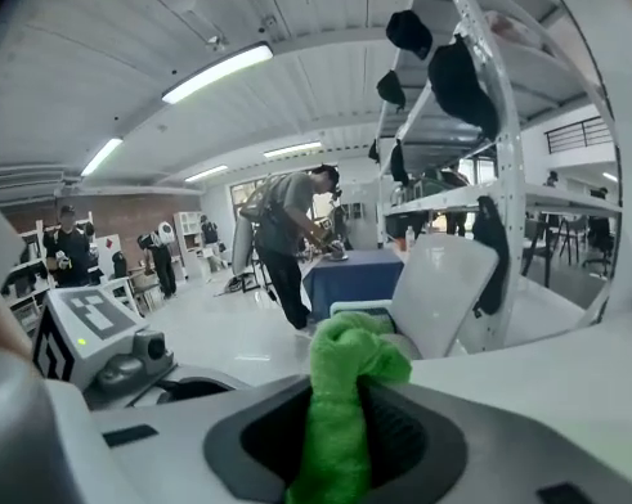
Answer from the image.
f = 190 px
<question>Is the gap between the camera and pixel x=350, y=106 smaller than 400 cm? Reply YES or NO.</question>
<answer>YES</answer>
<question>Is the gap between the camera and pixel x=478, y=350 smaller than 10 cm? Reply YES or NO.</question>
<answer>NO</answer>
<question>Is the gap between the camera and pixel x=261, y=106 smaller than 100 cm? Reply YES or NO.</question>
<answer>NO</answer>
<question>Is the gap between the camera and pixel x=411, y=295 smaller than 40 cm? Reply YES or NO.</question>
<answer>NO</answer>
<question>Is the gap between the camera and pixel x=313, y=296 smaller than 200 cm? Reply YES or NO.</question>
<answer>YES</answer>
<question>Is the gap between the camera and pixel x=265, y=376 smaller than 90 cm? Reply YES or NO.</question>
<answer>NO</answer>
